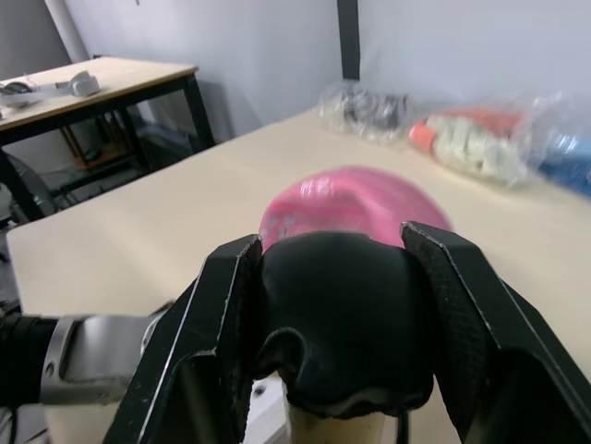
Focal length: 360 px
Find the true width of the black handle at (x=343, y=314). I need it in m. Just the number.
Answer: 0.035
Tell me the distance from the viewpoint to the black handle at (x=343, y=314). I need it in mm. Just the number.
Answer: 66
